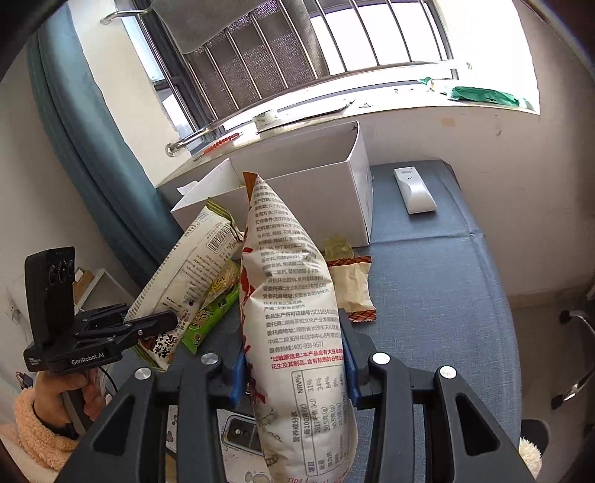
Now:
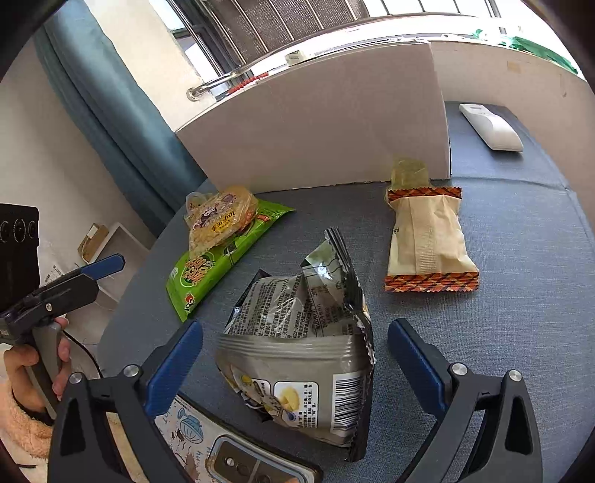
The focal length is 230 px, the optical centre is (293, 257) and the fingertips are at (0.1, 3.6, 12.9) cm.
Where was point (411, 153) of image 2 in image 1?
[339, 233]
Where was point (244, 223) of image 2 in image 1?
[230, 285]
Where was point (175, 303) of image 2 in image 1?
[185, 341]
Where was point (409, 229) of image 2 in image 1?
[333, 287]
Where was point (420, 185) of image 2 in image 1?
[343, 256]
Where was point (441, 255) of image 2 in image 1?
[349, 302]
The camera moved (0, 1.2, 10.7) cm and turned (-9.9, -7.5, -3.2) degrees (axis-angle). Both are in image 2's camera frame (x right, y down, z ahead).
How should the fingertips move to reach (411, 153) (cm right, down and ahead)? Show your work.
Same point in image 1: (339, 233)
Lens distortion: too large to triangulate
Depth ≈ 15.6 cm
Right of the camera ≈ 9.8 cm
Down from the camera ≈ -8.5 cm
From the fingertips = (right, down, depth) - fingertips = (9.8, -8.5, 15.6) - (0.1, 3.6, 12.9) = (9.7, -12.1, 2.7) cm
Between the fingers? no
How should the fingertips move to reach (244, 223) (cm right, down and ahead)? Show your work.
Same point in image 1: (230, 285)
Lens distortion: too large to triangulate
Depth ≈ 20.6 cm
Right of the camera = (x - centre x) · depth / focal length = (244 - 293) · 20.6 / 230 = -4.4 cm
Down from the camera = (y - centre y) · depth / focal length = (223 - 257) · 20.6 / 230 = -3.0 cm
From the fingertips = (right, down, depth) - fingertips = (-4.4, -3.0, 20.6) - (0.1, 3.6, 12.9) = (-4.5, -6.6, 7.7) cm
Between the fingers? no
